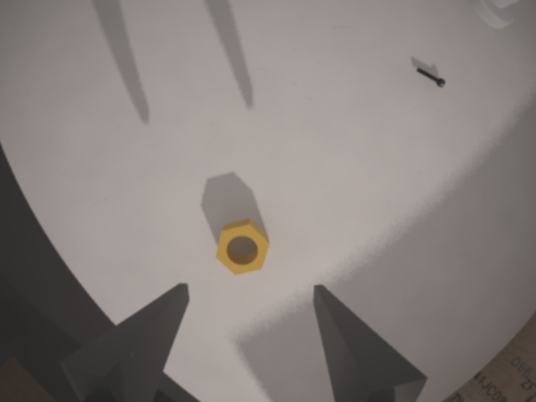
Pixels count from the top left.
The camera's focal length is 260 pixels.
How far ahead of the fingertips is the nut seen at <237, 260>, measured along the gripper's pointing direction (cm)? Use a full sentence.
The approach-axis offset between the TCP and the nut seen at <237, 260> is 5.2 centimeters.
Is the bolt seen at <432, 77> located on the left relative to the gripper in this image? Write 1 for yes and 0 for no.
0
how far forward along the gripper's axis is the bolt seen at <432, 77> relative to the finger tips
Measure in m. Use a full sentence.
To be level with the bolt seen at <432, 77>, the gripper must still advance 0.067 meters.
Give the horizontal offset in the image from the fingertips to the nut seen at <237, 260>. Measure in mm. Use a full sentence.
Measured left/right from the fingertips, the nut seen at <237, 260> sits 14 millimeters left.
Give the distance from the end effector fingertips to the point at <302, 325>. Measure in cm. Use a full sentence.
The point at <302, 325> is located 11.1 centimeters from the end effector's fingertips.
